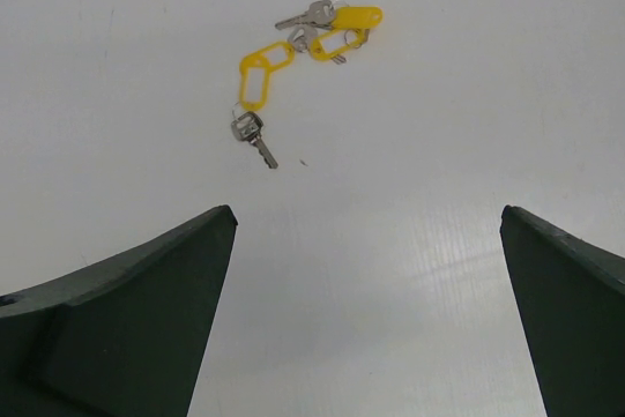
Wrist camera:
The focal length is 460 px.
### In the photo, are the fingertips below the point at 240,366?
No.

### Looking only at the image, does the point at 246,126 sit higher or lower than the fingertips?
Higher.

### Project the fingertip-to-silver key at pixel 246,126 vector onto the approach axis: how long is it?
6.9 inches.

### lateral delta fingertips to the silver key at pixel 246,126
Left 4.0 inches.

